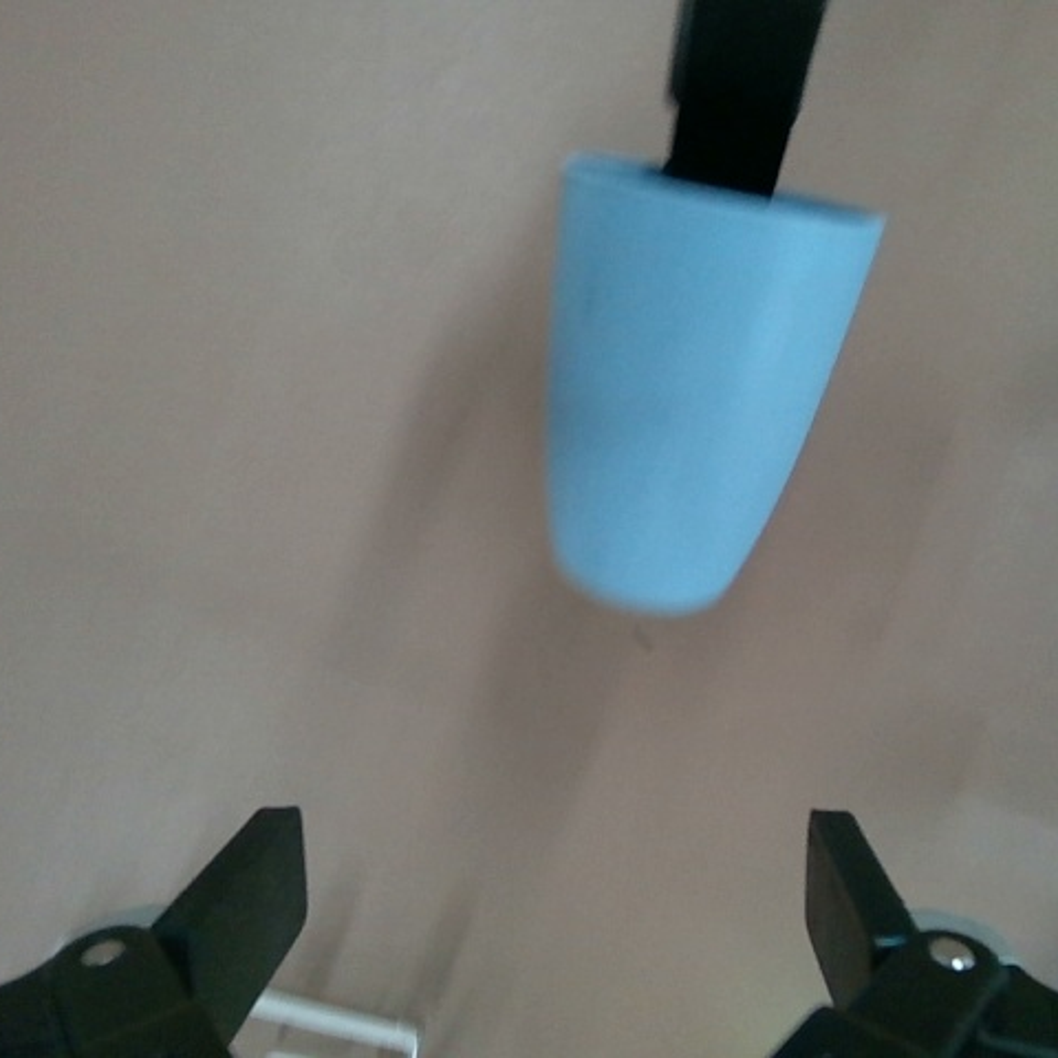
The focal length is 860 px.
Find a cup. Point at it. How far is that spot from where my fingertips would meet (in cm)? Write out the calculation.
Where the fingertips would meet: at (555, 861), depth ≈ 16.4 cm
Cup: at (695, 373), depth ≈ 19.3 cm
Forward = object depth − fingertip depth = 19.3 − 16.4 = 2.9 cm
Right of the fingertips ≈ 3.0 cm
Down from the fingertips ≈ -10.0 cm
Distance = √(forward² + right² + down²) = √(2.9² + 3.0² + (-10.0)²) = 10.8 cm
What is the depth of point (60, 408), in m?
0.496
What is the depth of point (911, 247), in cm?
62.5
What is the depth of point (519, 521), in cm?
56.2
